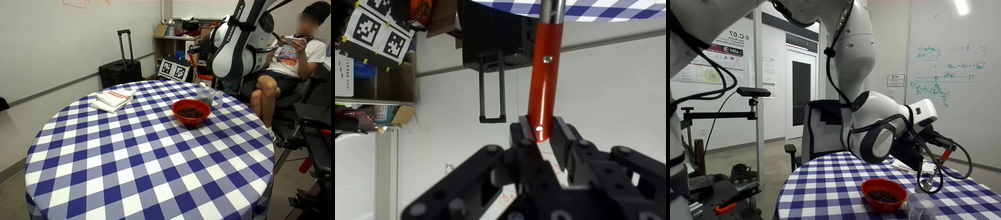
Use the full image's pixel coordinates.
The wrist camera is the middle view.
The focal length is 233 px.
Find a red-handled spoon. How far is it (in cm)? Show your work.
Location: (547, 71)
Edge pixels: (533, 65), (558, 67)
Size in pixels = √((558 - 533)² + (67 - 65)²) = 25 px
Real size ≈ 1.6 cm
Distance from the camera = focal length · real size / size in pixels = 233 · 1.6 / 25 = 14.9 cm
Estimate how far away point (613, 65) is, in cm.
120.2
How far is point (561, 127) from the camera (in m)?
0.151
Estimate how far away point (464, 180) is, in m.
0.095
